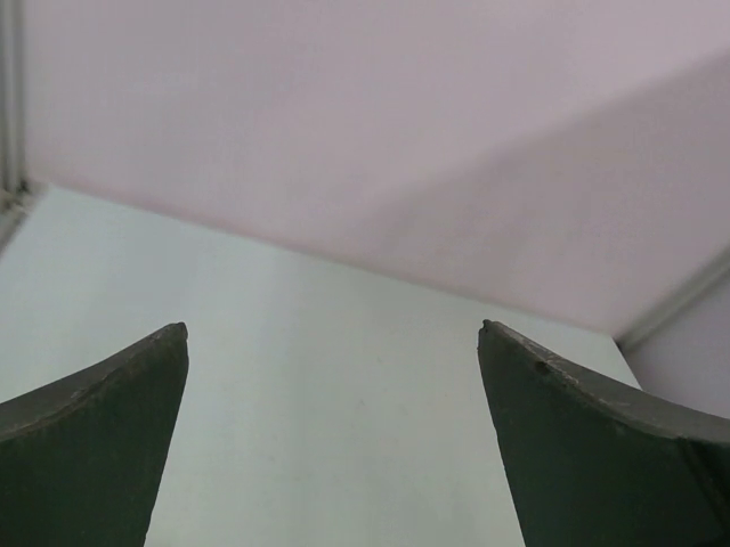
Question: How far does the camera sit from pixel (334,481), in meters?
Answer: About 0.566 meters from the camera.

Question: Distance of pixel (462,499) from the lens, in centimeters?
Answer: Roughly 62.2 centimeters.

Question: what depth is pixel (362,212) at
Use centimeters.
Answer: Maybe 78.5 centimeters.

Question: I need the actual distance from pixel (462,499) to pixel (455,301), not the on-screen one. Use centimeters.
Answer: 37.5 centimeters or so.

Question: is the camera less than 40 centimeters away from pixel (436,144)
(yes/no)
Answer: No

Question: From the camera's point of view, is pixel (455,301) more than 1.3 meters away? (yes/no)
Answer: No

